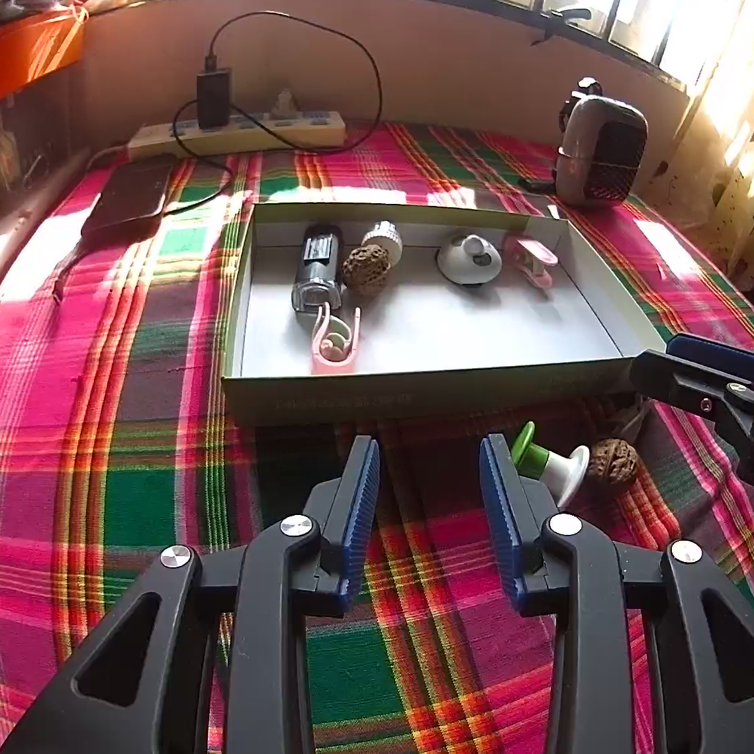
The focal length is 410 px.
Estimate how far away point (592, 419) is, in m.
0.217
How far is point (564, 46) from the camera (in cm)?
49.0
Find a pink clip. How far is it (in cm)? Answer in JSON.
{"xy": [532, 258], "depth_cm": 28.5}
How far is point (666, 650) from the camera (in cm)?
4.8
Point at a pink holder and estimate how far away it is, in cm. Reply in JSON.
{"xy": [331, 346], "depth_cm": 19.3}
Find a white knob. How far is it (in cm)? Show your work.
Pixel: (469, 258)
Opposite edges: (436, 261), (501, 258)
Apparent size = √((501 - 436)² + (261 - 258)²) = 65 px
Physical size ≈ 4.5 cm
Distance = focal length · physical size / apparent size = 410 · 4.5 / 65 = 28.4 cm
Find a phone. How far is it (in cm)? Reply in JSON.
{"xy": [130, 199], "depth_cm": 26.5}
